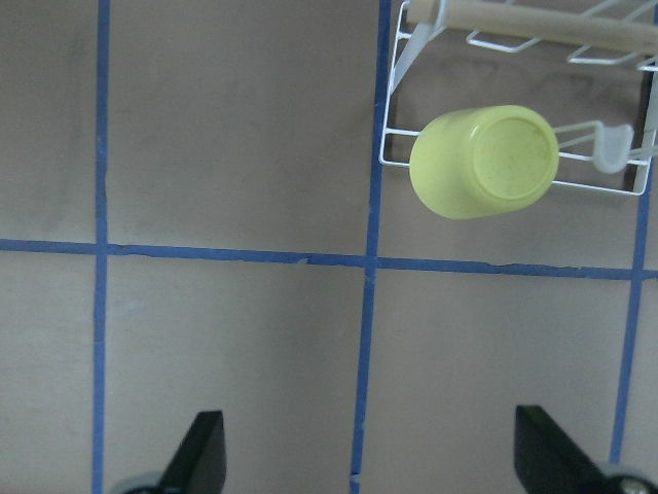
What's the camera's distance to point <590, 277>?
0.424 m from the camera.
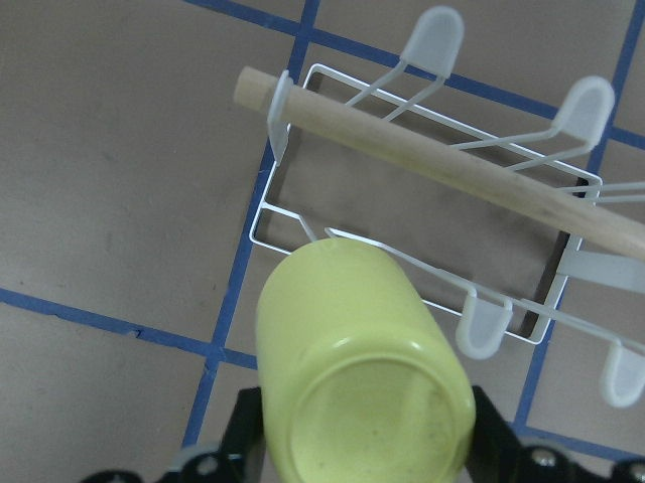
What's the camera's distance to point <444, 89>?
0.340 m from the camera.
